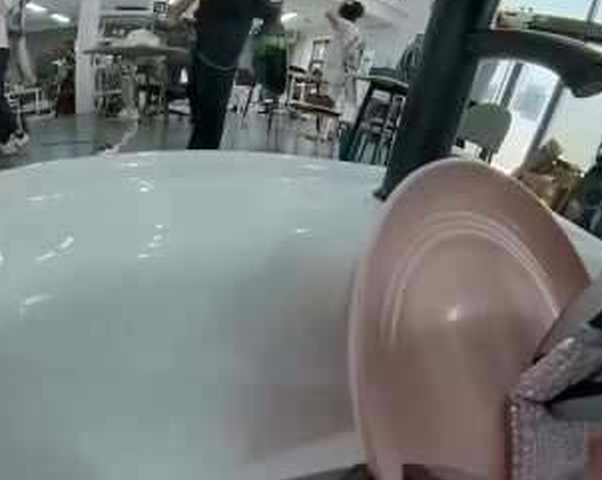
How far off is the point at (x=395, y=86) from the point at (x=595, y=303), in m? 2.194 m.
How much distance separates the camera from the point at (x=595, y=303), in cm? 11.0 cm.
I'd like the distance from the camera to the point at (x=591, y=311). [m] 0.110 m.
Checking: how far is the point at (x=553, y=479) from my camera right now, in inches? 3.6 in.
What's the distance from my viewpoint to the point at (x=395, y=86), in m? 1.965 m.
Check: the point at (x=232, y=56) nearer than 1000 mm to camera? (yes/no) No.
